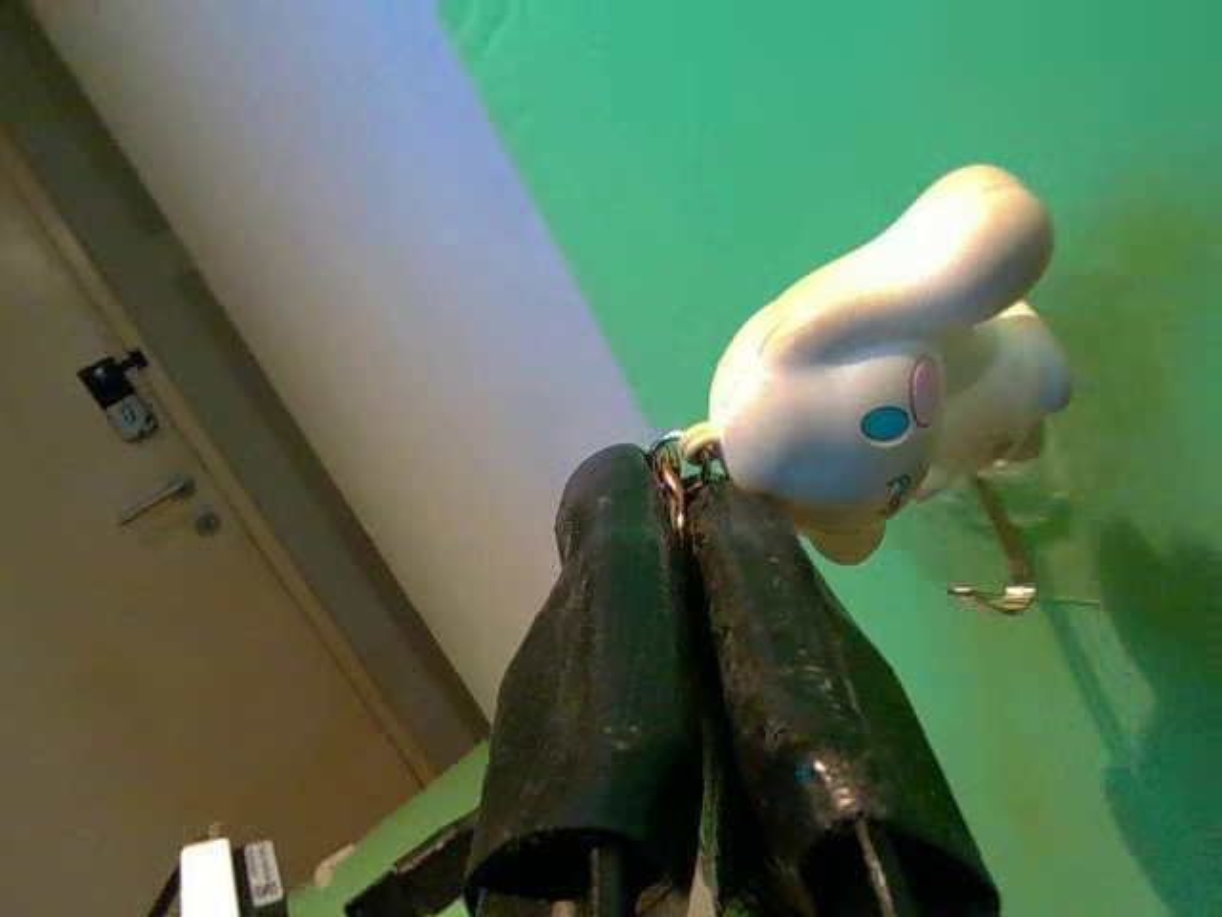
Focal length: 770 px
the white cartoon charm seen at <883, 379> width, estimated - 38 millimeters
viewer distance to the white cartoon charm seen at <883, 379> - 86 millimeters
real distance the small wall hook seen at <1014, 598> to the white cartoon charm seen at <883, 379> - 64 millimeters
